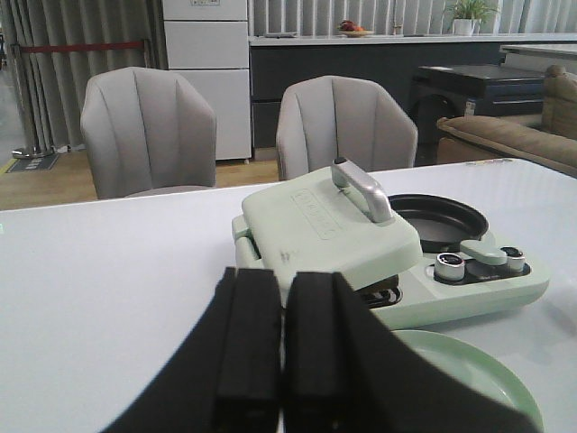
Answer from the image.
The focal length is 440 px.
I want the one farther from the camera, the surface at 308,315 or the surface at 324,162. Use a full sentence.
In this photo, of the surface at 308,315 and the surface at 324,162, the more distant one is the surface at 324,162.
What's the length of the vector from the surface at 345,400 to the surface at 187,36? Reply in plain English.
Straight-line distance, the surface at 345,400 to the surface at 187,36: 10.9 feet.
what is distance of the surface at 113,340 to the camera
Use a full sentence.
The distance between the lens and the surface at 113,340 is 1.7 feet.
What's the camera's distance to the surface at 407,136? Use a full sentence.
The estimated depth of the surface at 407,136 from the camera is 4.8 feet.
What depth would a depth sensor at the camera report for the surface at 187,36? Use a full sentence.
The scene depth at the surface at 187,36 is 10.2 feet.
